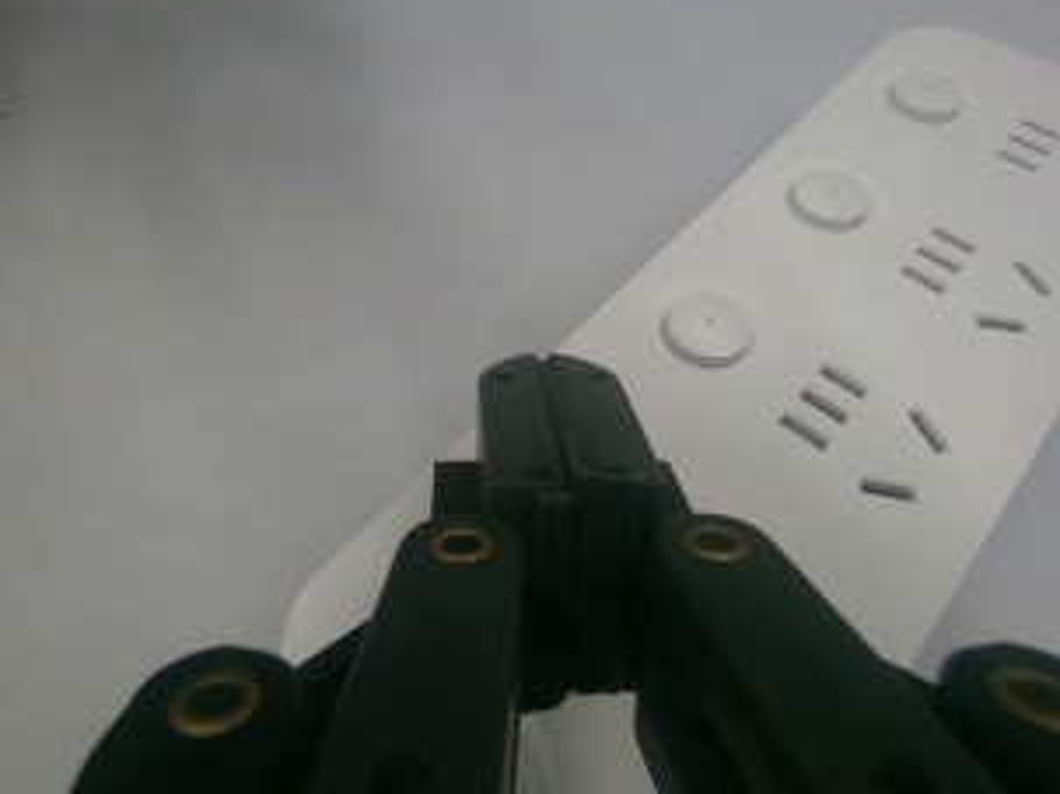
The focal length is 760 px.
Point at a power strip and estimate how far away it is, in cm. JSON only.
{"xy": [851, 337], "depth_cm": 13.1}
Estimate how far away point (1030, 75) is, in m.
0.170
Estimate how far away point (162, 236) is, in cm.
19.1
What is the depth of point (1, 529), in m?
0.148
